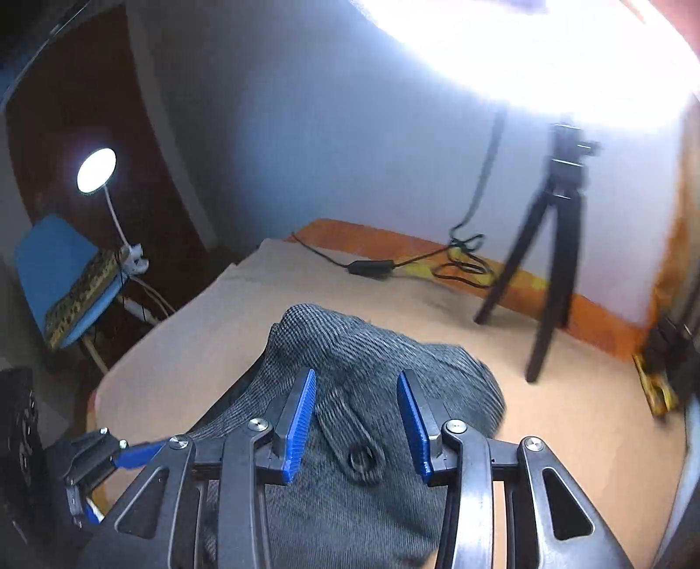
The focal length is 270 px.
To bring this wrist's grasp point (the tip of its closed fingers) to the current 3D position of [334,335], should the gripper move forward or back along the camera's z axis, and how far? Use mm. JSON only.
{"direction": "forward", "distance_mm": 55}

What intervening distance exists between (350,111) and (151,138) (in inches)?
52.83

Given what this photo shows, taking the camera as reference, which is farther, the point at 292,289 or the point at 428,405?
the point at 292,289

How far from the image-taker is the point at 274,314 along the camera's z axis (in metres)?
0.34

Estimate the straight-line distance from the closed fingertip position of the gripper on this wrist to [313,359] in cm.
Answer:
5.8

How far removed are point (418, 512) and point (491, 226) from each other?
31.1 cm

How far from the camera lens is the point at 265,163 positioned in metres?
0.57

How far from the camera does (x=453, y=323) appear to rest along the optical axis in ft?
0.87

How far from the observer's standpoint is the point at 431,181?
12.63 inches

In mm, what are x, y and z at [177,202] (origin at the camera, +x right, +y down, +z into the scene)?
(-956, -558, 1205)

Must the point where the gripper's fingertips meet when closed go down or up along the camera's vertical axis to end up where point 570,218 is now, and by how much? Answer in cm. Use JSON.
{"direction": "up", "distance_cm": 9.3}

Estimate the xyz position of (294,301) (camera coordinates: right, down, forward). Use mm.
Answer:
(-73, -3, 350)

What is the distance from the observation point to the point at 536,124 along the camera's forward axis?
173mm

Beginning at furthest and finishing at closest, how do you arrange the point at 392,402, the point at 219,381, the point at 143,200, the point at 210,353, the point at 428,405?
the point at 143,200 > the point at 210,353 > the point at 219,381 > the point at 392,402 > the point at 428,405

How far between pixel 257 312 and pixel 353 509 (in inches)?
10.87

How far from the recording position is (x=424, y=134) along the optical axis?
0.915 ft

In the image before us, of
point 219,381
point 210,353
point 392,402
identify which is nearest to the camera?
point 392,402

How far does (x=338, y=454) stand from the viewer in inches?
6.09

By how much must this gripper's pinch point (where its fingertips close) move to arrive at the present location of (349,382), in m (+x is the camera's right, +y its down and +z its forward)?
(-0.002, 0.014, 0.039)

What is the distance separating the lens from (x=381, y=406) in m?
0.16

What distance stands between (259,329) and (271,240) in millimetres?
255

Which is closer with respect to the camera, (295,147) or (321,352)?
(321,352)

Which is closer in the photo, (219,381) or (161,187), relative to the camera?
(219,381)

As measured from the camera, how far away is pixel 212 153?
761mm

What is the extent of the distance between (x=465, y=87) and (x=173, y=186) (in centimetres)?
150.6

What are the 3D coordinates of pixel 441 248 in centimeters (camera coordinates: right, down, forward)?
(13.2, -7.9, 37.1)

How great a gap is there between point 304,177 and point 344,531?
56.2 centimetres
